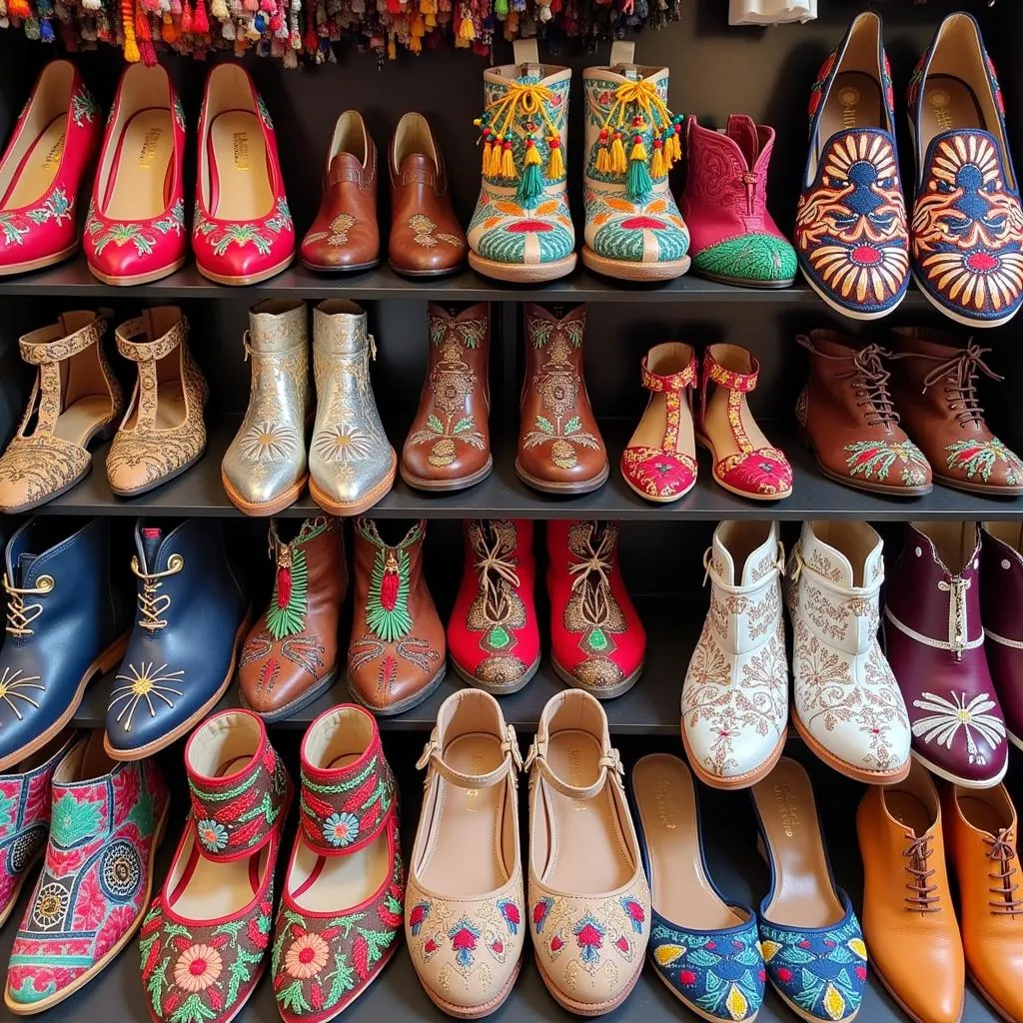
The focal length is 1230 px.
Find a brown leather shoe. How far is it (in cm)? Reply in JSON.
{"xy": [298, 622], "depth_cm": 96.9}
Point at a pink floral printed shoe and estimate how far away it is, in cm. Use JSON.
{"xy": [240, 184], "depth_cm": 94.6}
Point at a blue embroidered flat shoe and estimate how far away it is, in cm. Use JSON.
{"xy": [853, 183], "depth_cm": 86.1}
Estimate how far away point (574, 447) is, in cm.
91.7
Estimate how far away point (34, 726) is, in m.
0.900
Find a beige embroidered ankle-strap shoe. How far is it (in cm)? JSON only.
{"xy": [584, 861], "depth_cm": 93.6}
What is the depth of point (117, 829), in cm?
93.7
